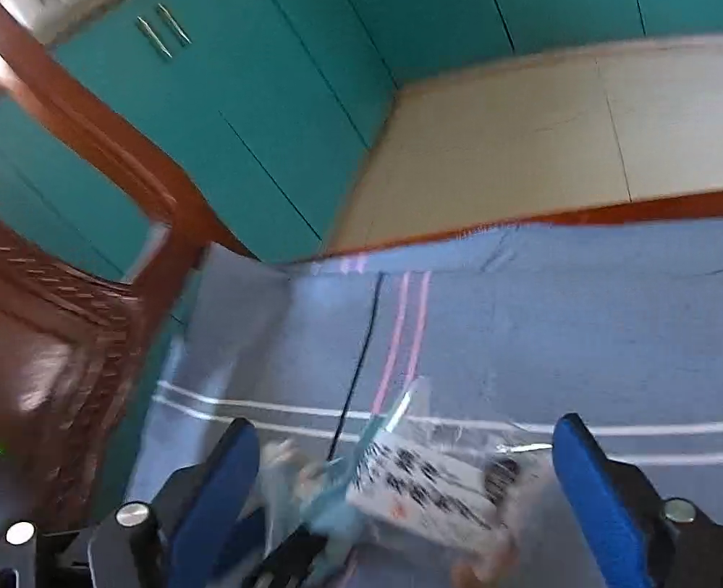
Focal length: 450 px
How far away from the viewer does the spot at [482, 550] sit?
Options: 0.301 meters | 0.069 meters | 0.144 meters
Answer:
0.144 meters
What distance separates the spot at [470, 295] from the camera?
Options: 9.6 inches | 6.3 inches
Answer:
9.6 inches
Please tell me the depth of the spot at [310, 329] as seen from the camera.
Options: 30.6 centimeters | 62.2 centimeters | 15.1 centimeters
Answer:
30.6 centimeters
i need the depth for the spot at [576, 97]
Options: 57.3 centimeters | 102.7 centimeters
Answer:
102.7 centimeters
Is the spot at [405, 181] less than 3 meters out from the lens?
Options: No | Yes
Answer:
Yes
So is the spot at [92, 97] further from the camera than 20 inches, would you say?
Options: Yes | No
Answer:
No
